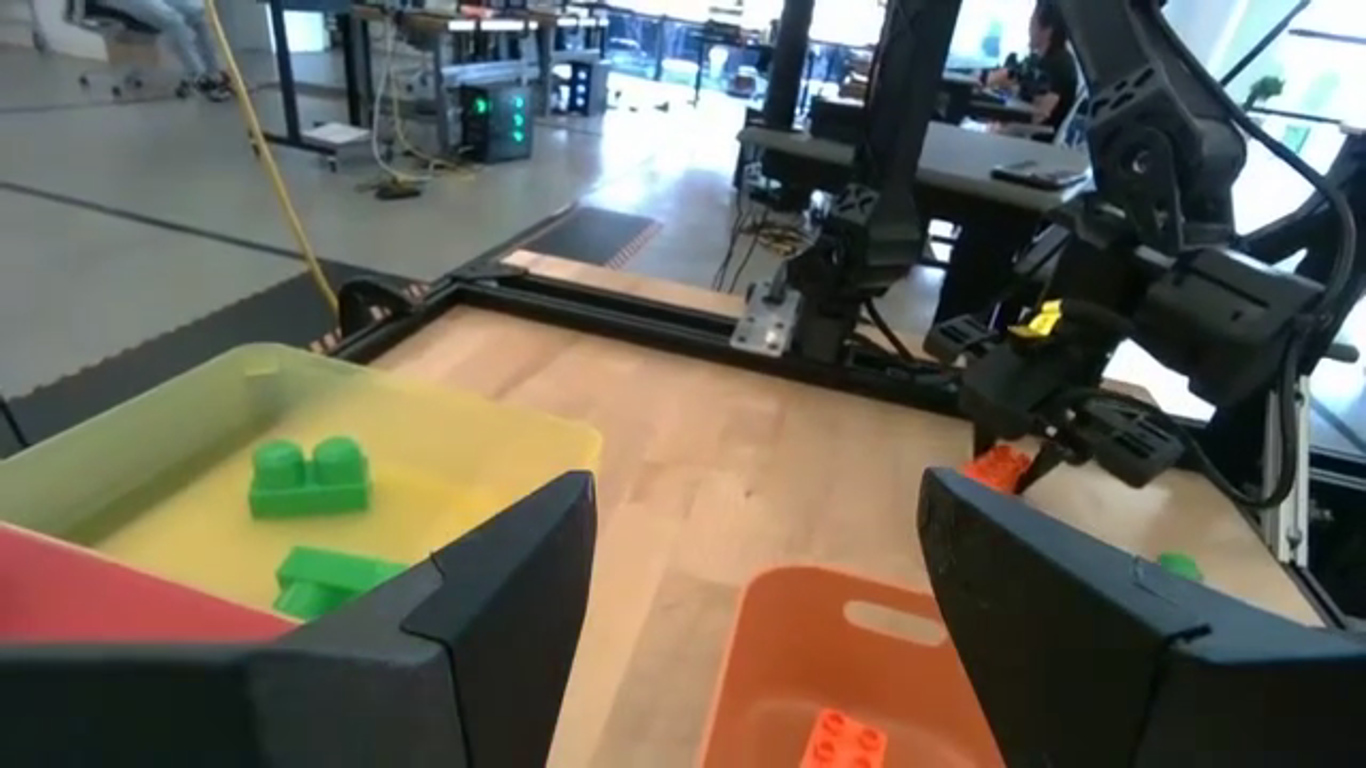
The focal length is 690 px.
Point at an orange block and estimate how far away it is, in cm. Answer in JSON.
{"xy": [837, 737], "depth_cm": 30.0}
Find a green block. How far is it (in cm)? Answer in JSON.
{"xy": [314, 487], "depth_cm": 40.4}
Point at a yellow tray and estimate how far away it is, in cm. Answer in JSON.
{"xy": [131, 487], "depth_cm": 38.3}
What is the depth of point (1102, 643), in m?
0.064
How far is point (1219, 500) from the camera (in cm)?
56.8
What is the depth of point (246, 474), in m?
0.432
